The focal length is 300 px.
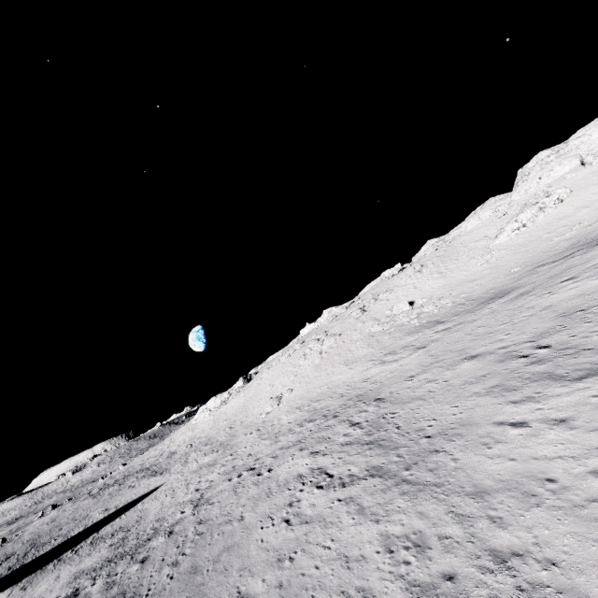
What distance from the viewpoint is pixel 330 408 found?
25.5m

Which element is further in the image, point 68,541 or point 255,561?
point 68,541

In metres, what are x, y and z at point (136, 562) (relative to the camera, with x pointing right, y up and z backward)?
(-9.30, -15.09, -17.16)

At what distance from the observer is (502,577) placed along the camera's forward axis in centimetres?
692

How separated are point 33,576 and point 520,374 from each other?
38422mm

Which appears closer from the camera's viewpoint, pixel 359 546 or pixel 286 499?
pixel 359 546

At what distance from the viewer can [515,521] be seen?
798 cm

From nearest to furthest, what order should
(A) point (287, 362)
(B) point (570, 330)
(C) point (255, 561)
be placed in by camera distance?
(C) point (255, 561)
(B) point (570, 330)
(A) point (287, 362)

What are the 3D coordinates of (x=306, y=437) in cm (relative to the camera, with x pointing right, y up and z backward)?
(51, -1017, -2191)

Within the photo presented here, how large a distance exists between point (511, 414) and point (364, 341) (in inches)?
1064

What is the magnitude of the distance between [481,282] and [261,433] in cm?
3132

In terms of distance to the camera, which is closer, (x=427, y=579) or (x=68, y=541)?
(x=427, y=579)

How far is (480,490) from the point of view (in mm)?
9477

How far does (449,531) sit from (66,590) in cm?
2410

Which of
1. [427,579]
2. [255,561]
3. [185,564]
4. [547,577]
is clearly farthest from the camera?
[185,564]

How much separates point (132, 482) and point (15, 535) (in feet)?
68.2

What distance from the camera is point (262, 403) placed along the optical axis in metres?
41.8

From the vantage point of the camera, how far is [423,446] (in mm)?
13086

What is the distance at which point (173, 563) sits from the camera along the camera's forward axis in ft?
47.7

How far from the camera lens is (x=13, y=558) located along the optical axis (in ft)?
97.9

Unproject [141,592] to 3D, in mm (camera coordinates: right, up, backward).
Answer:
(-7092, -13237, -13469)

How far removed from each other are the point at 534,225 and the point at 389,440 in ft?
142

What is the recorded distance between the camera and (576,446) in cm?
917
